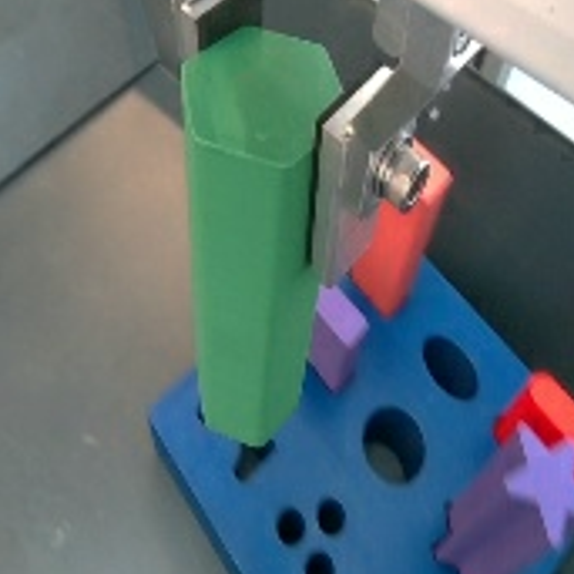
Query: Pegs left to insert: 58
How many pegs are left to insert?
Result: 58 pegs
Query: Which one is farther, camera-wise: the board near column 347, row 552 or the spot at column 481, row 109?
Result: The spot at column 481, row 109.
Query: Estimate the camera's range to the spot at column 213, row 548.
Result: About 0.363 m.
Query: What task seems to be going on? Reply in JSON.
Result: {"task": "inserting shaped pegs into matching holes in a board"}
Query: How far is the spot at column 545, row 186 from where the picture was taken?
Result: About 0.368 m.
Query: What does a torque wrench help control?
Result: How tightly a fastener is turned
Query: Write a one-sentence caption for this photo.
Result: A gripper holds a green prism above a blue board with shaped holes and colourful pegs.
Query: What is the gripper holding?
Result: A green hexagonal prism
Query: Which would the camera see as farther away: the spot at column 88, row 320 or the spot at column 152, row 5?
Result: The spot at column 152, row 5.
